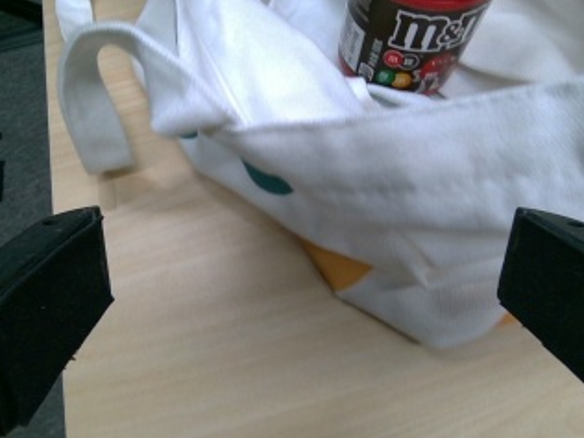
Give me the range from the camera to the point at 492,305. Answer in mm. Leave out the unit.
165
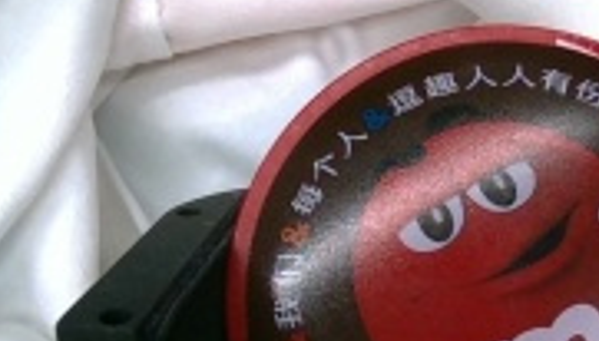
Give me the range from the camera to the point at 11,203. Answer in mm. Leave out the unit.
193
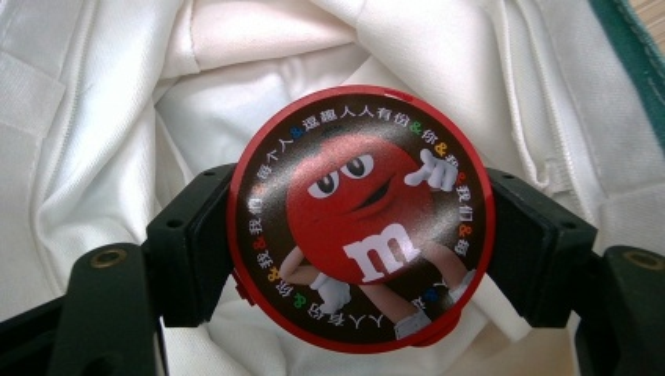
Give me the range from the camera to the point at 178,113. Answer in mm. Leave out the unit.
196
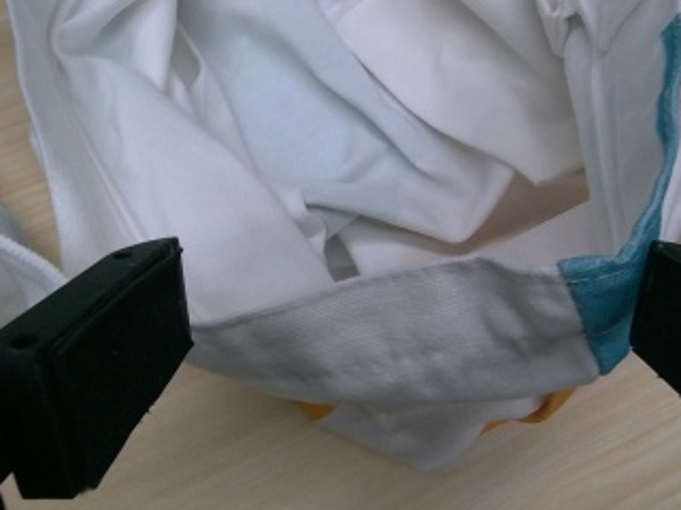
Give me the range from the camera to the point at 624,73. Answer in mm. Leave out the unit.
131
